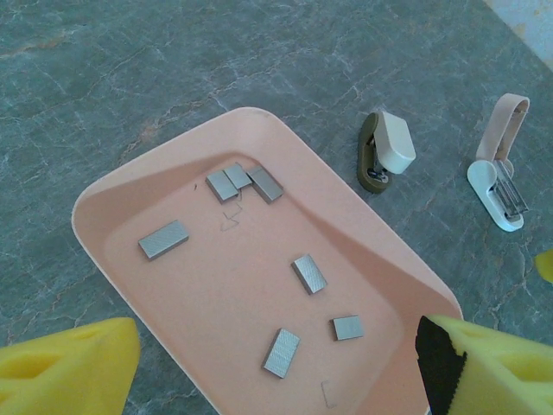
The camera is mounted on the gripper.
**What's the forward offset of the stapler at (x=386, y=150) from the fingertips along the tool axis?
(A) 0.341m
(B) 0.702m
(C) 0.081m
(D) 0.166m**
D

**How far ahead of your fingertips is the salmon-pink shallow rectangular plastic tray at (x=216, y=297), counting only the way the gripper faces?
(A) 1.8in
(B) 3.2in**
B

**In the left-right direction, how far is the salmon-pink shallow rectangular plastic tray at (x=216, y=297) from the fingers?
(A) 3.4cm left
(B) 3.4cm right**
A

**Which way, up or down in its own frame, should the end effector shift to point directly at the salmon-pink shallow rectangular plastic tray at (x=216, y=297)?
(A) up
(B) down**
B

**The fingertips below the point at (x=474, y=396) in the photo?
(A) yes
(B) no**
B

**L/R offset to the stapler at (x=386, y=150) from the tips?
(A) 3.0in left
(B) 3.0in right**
B

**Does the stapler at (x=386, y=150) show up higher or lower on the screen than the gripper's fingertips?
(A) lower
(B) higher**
B

